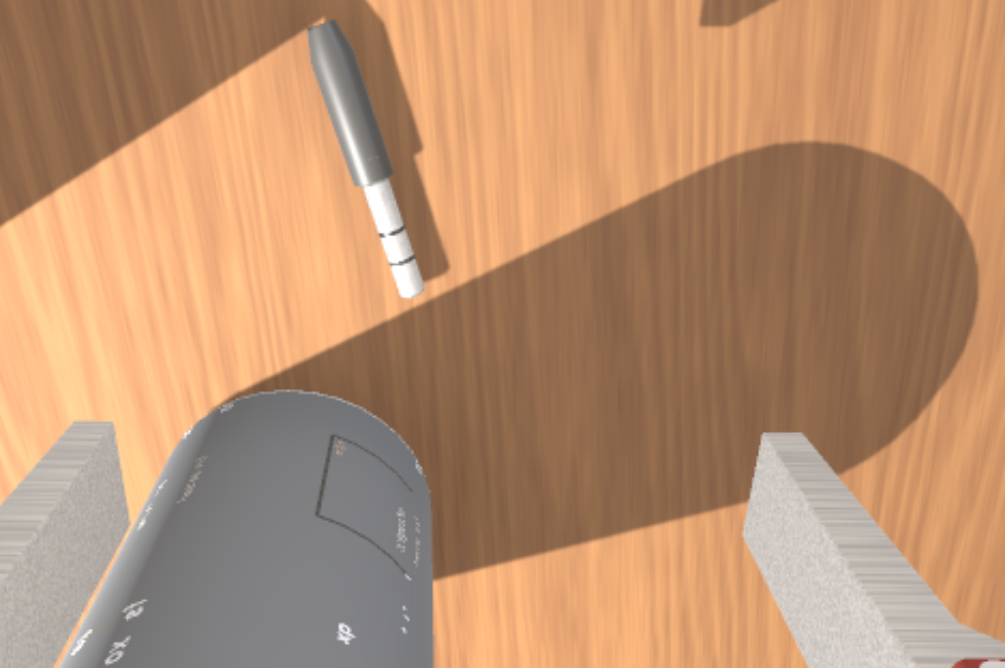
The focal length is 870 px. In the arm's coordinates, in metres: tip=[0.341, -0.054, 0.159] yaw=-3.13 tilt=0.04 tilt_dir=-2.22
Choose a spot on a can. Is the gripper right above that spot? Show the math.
Can: at (264, 589)
Spot straight below the gripper: (431, 265)
Gap right in the picture ≈ -0.029 m
Gap up in the picture ≈ -0.033 m
Picture right, in the arm's axes = (cos(yaw), sin(yaw)) = (cos(-3.13), sin(-3.13)) = (-1.000, -0.012)
Picture up, in the arm's axes = (-sin(yaw), cos(yaw)) = (0.012, -1.000)
Move = gap right · picture right + gap up · picture up = -0.029 · (-1.000, -0.012) + (-0.033) · (0.012, -1.000) = (0.029, 0.033) m
Target = tip + move = (0.341, -0.054) + (0.029, 0.033) = (0.370, -0.021) m
Length of the move = √(0.029² + 0.033²) = 0.044 m
Lined up (within 0.02 m)? 0.044 ≥ 0.02, so no
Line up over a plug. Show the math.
Plug: at (363, 146)
Spot straight below the gripper: (431, 265)
Gap right in the picture ≈ -0.016 m
Gap up in the picture ≈ 0.031 m
Picture right, in the arm's axes = (cos(yaw), sin(yaw)) = (cos(-3.13), sin(-3.13)) = (-1.000, -0.012)
Picture up, in the arm's axes = (-sin(yaw), cos(yaw)) = (0.012, -1.000)
Move = gap right · picture right + gap up · picture up = -0.016 · (-1.000, -0.012) + 0.031 · (0.012, -1.000) = (0.016, -0.031) m
Target = tip + move = (0.341, -0.054) + (0.016, -0.031) = (0.357, -0.085) m
Length of the move = √(0.016² + (-0.031)²) = 0.035 m
Lined up before the move (within 0.02 m)? 0.035 ≥ 0.02, so no
